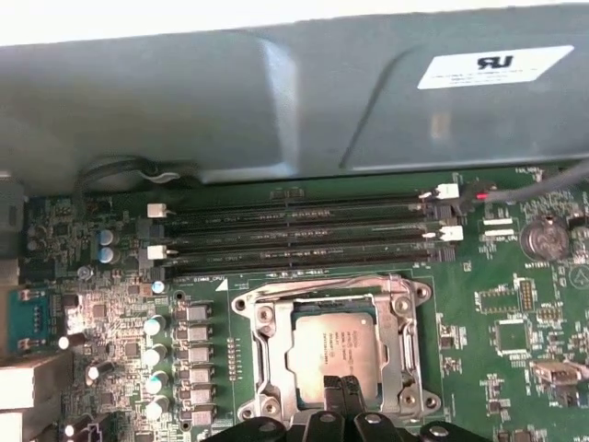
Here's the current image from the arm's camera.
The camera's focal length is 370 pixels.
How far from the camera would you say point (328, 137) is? 135 mm
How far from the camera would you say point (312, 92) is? 98 mm
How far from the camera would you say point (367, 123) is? 123 mm
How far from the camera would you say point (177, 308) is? 190 mm
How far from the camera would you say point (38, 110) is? 102 mm
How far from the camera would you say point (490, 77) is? 92 mm
